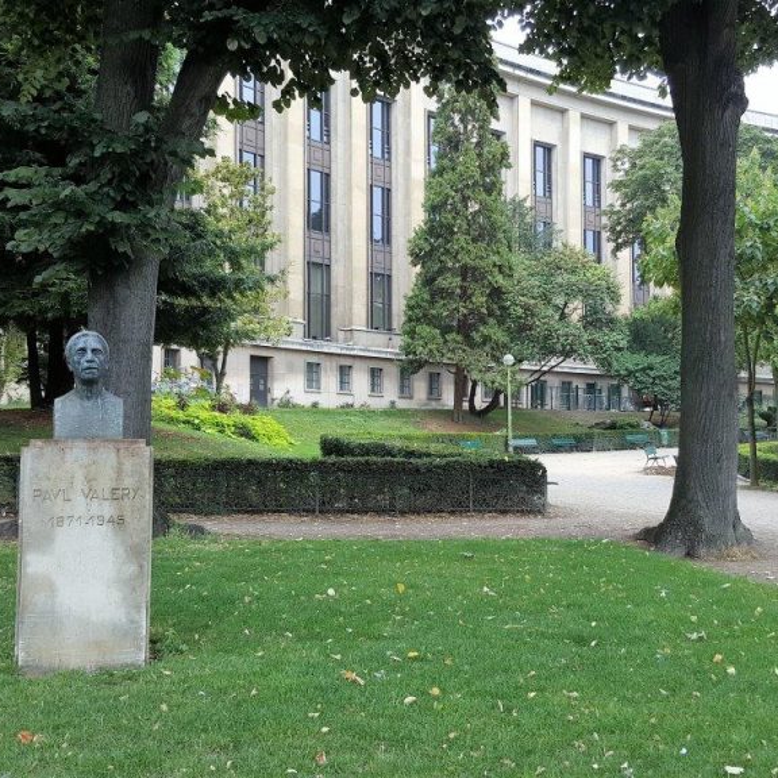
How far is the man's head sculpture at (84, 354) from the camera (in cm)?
612.1
